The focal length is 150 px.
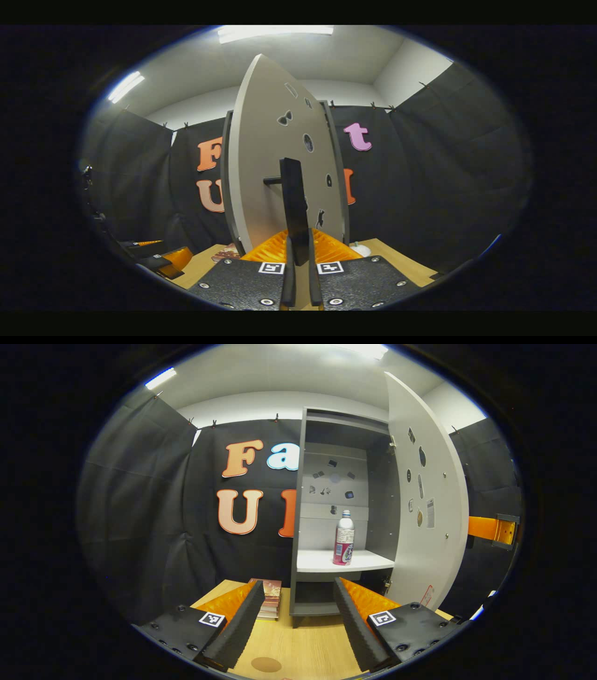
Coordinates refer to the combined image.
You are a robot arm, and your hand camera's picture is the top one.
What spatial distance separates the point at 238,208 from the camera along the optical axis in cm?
6.0

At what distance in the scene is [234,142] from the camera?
6.6cm

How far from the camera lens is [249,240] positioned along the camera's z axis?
5.7cm

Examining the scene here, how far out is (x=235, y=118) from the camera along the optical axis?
0.070 meters

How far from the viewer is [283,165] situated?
0.211 ft
